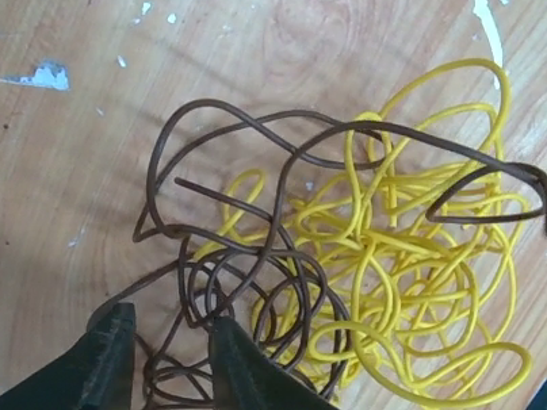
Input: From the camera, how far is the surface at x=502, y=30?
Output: Roughly 20.3cm.
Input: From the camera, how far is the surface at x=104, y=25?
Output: Roughly 15.7cm.
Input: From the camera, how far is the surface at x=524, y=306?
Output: Roughly 23.9cm.
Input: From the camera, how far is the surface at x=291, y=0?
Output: Roughly 17.5cm.
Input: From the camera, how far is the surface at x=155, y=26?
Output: Roughly 16.2cm.
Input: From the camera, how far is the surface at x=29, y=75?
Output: Roughly 15.3cm.
